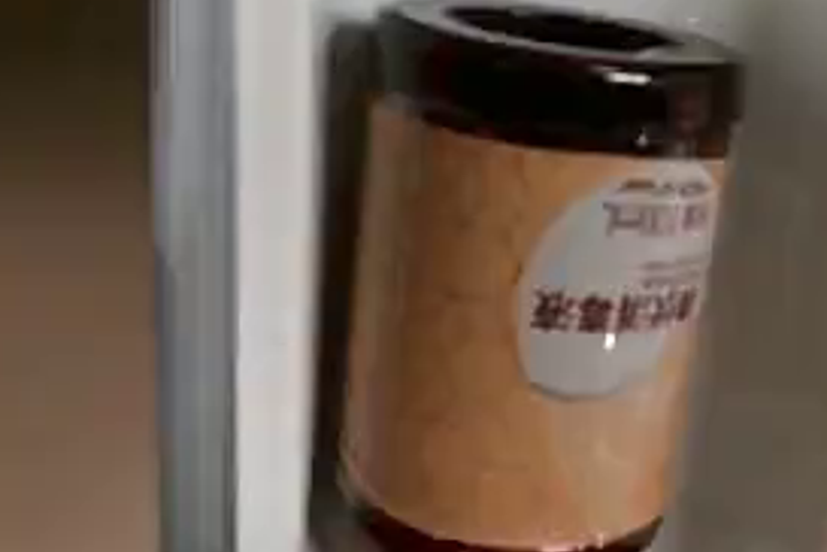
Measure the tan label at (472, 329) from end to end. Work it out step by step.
Physical span ≈ 4.0 cm
Opposite edges: (355, 309), (687, 367)
Apparent span = √((687 − 355)² + (367 − 309)²) = 337 px
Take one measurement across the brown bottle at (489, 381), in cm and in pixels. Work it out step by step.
Physical span ≈ 4.1 cm
Opposite edges: (349, 369), (684, 399)
Apparent span = √((684 − 349)² + (399 − 369)²) = 336 px
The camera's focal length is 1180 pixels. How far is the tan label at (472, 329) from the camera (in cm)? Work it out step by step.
Distance = focal length × physical span ÷ apparent span = 1180 × 4.0 ÷ 337 = 14.0 cm
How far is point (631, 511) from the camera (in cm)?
14.4
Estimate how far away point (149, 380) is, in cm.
26.6
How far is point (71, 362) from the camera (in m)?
0.265
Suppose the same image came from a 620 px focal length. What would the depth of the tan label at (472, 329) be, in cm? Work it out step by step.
Distance = focal length × physical span ÷ apparent span = 620 × 4.0 ÷ 337 = 7.4 cm
